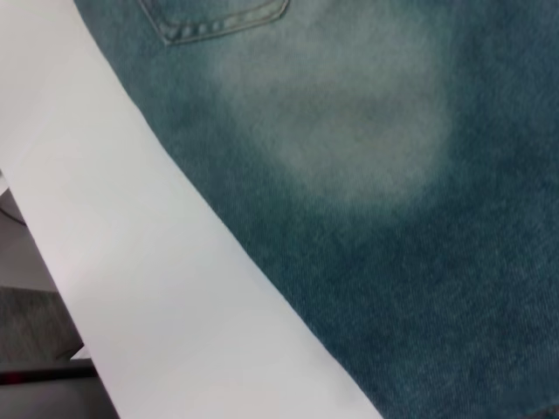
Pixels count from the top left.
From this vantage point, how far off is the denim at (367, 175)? approximately 23.6 centimeters
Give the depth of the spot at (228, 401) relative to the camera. approximately 23.9 centimeters
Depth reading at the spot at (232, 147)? approximately 26.6 centimeters
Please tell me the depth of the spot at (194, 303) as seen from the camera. approximately 25.6 centimeters
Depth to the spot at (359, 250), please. approximately 22.9 centimeters
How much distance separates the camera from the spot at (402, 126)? approximately 23.4 centimeters
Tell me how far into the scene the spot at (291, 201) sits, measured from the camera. approximately 24.7 centimeters
